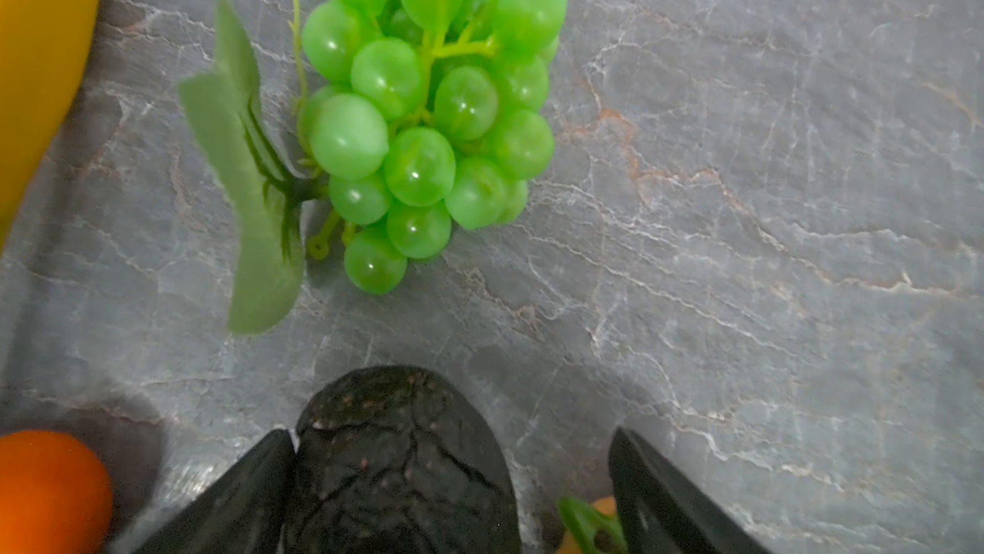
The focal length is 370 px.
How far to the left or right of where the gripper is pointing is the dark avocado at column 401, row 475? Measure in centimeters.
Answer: That's 1.1 centimeters left.
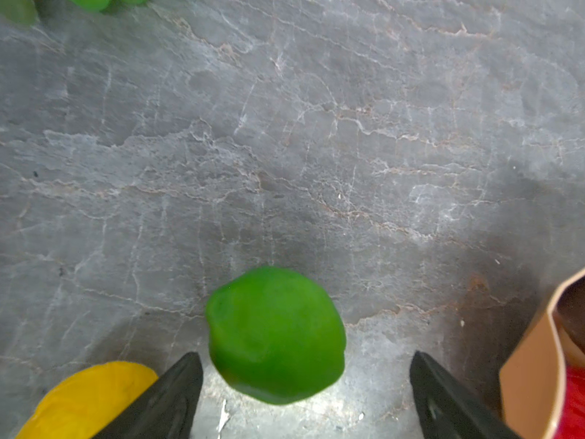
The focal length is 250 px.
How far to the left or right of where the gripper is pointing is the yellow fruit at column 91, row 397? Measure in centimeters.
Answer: That's 7.5 centimeters left.
